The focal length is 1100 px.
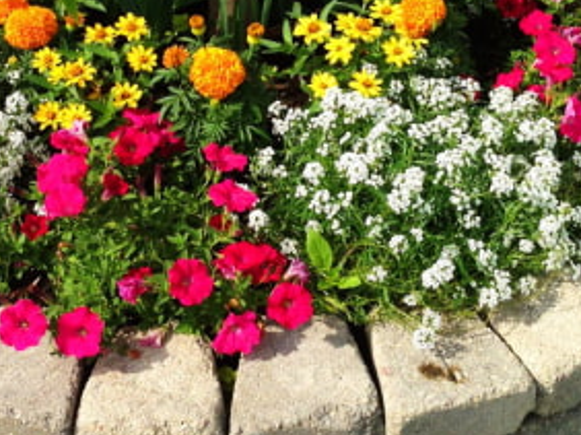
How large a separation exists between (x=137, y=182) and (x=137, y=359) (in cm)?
44

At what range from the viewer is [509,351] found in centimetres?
210

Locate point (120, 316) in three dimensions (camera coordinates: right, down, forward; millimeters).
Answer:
(-329, 189, 2140)

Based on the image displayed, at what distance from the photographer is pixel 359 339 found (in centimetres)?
219

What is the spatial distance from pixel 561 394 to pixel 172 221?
2.68ft

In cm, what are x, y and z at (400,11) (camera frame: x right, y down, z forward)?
(25, -46, 245)

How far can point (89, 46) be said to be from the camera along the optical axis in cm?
245

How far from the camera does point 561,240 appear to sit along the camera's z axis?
2197mm

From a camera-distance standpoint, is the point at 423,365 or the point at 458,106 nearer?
the point at 423,365

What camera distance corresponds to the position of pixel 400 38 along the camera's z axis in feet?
8.15

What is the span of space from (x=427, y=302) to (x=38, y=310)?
0.74 m

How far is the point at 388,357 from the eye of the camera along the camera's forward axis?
2.07 metres

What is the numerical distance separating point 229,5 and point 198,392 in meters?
0.93

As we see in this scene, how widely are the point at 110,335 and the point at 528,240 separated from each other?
0.82m

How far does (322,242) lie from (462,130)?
42 centimetres

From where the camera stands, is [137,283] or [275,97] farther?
[275,97]

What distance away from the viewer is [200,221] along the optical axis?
2.30m

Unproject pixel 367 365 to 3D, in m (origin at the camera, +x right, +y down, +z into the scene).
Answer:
(0.14, 0.27, 2.09)

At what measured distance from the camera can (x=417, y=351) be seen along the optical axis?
2.08 m

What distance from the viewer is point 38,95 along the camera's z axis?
8.12 feet

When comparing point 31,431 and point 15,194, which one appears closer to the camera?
point 31,431
